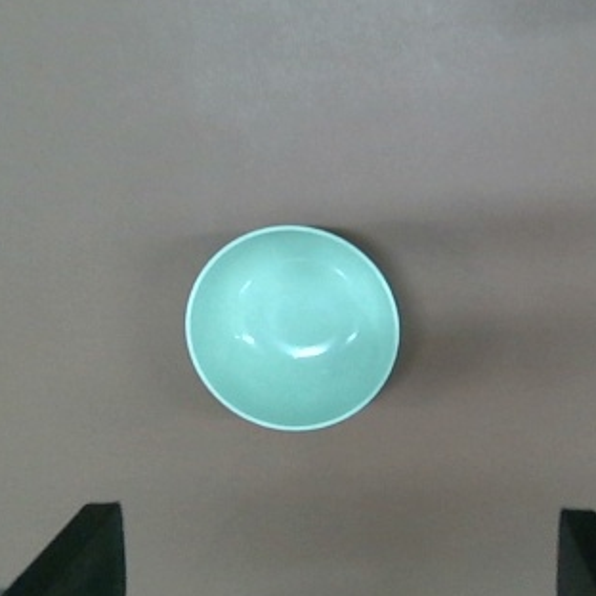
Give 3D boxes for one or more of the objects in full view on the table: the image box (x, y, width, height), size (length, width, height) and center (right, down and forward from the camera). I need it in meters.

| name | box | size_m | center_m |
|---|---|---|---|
| mint green bowl | [185, 225, 214, 207] | [0.134, 0.127, 0.045] | [-0.002, 0.017, 0.503] |

